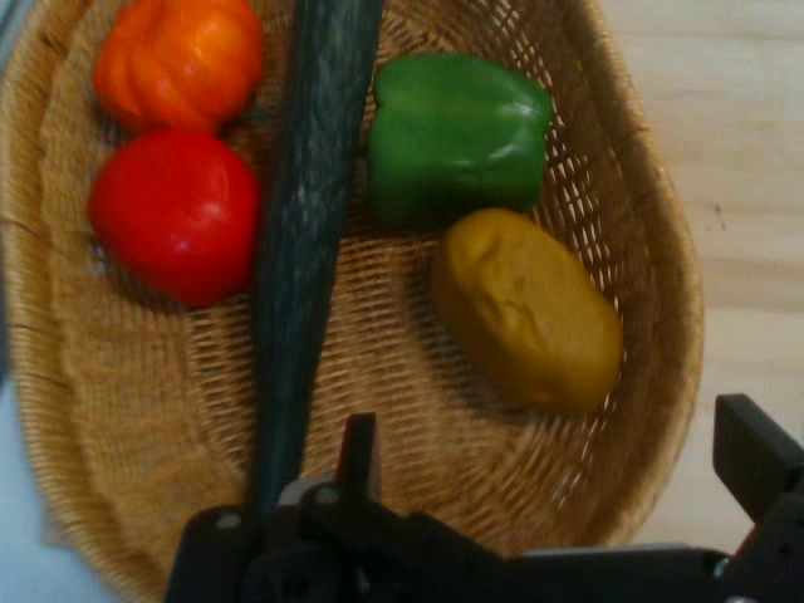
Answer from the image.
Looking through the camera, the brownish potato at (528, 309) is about 29.6 centimetres away.
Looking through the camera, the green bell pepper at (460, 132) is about 31.6 centimetres away.
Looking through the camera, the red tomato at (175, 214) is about 32.1 centimetres away.
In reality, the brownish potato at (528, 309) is 6.1 centimetres wide.
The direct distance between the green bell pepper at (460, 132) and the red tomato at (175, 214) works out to 12.4 centimetres.
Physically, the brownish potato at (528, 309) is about 9.3 centimetres in length.
